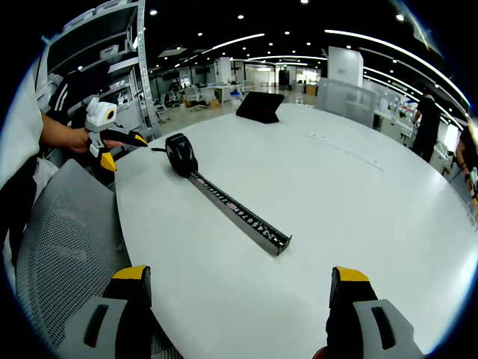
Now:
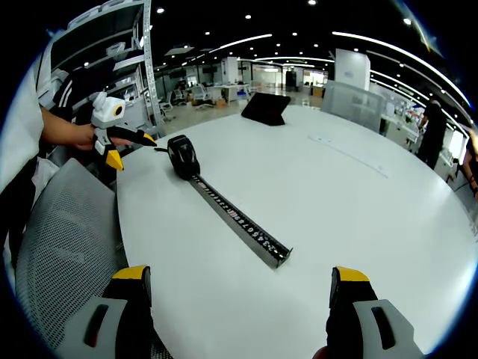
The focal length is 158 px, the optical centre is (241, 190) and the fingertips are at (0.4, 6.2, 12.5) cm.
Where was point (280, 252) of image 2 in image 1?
[280, 240]
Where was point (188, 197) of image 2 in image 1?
[187, 194]
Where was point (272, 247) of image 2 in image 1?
[272, 236]
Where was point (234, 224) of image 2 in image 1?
[234, 216]
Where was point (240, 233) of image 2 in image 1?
[240, 224]
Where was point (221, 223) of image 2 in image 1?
[221, 216]
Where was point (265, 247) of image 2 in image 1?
[265, 236]
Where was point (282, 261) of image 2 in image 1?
[282, 249]
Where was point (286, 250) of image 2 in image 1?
[286, 237]
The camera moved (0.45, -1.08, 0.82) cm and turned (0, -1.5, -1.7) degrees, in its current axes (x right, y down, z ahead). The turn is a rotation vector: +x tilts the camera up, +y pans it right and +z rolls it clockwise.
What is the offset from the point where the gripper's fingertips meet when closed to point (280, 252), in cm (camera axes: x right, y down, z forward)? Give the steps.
In image 1: (280, 240)
Lens distortion: too large to triangulate
Depth by eye ~ 17.8 cm
Right of the camera ~ 4.7 cm
Down from the camera ~ 7.5 cm
Offset = (right, down, depth) - fingertips = (4.7, 7.5, 17.8) - (0.4, 6.2, 12.5) = (4.3, 1.3, 5.3) cm
If I closed now, would that point be between the fingertips? no
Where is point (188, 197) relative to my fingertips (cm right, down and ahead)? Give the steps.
In image 1: (187, 194)
Lens distortion: small
Without the rotation = (187, 194) rotated by (0, 1.5, 1.7) degrees = (191, 192)
Parallax in y = 192 - 197 = -5 px, too small to triangulate
Depth by eye ~ 28.5 cm
Right of the camera ~ -9.9 cm
Down from the camera ~ 1.4 cm
Offset = (right, down, depth) - fingertips = (-9.9, 1.4, 28.5) - (0.4, 6.2, 12.5) = (-10.3, -4.8, 16.0) cm
If I closed now, would that point be between the fingertips? no
